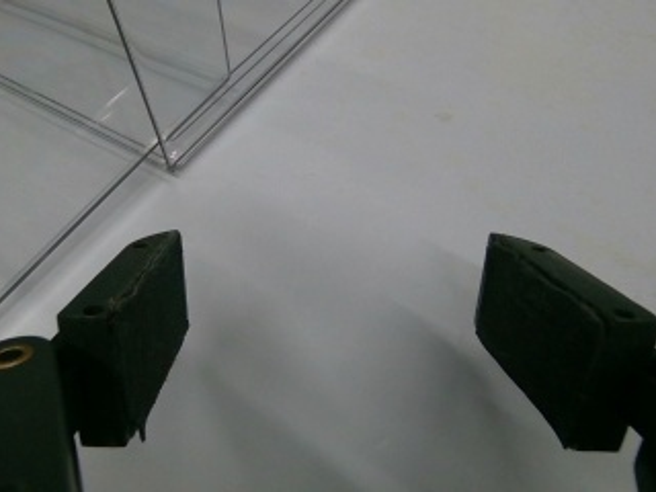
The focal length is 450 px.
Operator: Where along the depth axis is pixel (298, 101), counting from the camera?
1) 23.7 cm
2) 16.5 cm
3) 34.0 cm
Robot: 2)
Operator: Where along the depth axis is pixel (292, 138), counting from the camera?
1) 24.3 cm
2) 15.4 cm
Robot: 2)
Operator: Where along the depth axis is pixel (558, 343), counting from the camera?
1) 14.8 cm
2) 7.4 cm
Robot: 2)
